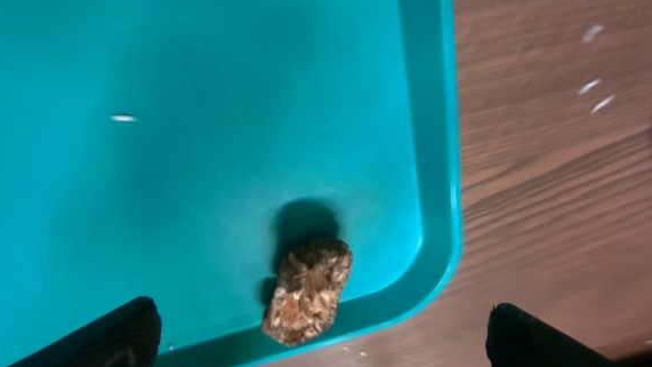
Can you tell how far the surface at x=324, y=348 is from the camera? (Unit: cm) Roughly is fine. About 23 centimetres
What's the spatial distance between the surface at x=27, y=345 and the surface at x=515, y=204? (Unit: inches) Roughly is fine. About 11 inches
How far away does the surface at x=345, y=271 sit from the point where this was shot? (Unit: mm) About 174 millimetres
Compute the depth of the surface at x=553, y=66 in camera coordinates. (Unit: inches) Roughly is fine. About 7 inches
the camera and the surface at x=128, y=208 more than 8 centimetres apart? Yep
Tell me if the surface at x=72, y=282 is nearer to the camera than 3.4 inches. Nope
